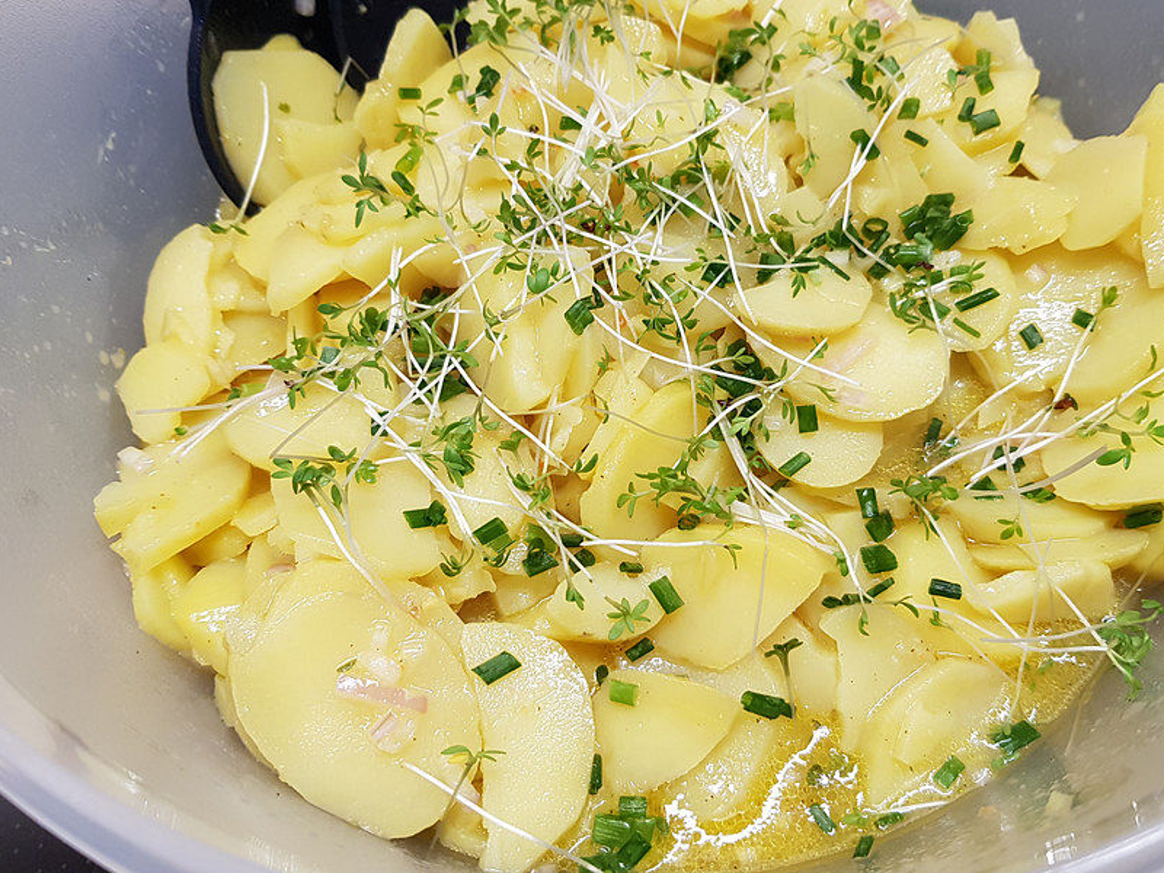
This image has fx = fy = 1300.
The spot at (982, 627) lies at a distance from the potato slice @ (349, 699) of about 4.8 in.
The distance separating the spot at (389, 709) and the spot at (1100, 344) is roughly 6.3 in.
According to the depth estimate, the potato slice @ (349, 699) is 9.4 in from the camera.
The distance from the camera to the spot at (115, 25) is 12.1 in.
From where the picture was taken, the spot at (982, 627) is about 10.1 in away.
